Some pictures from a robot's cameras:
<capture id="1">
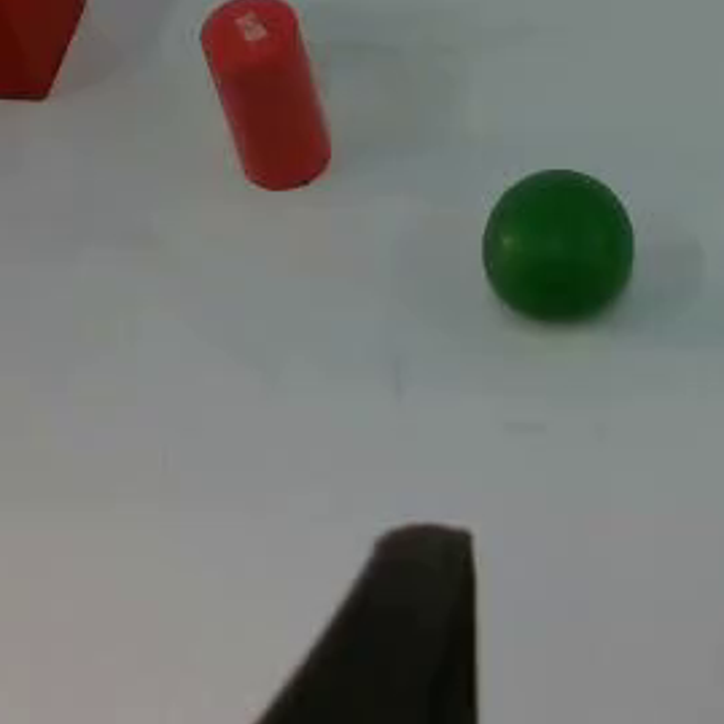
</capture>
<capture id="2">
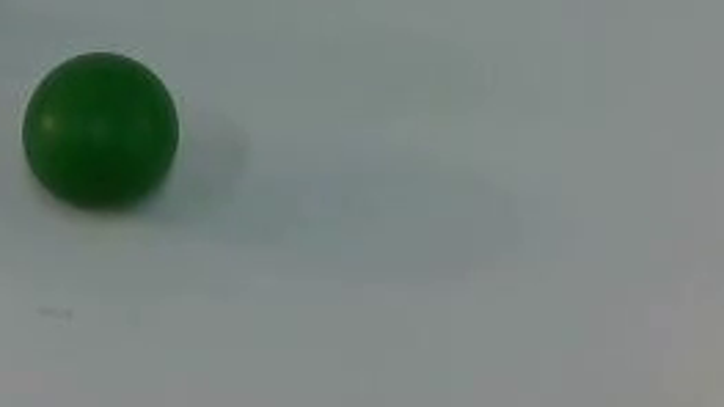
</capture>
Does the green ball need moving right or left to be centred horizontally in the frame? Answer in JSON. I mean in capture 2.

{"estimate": "right"}

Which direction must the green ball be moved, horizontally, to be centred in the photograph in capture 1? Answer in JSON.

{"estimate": "left"}

